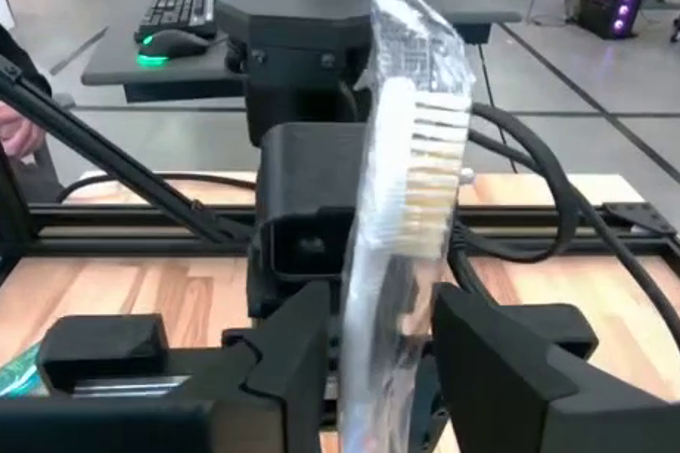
- TCP correction for the toothbrush at pixel (418,136): 4 mm right, 39 mm up.
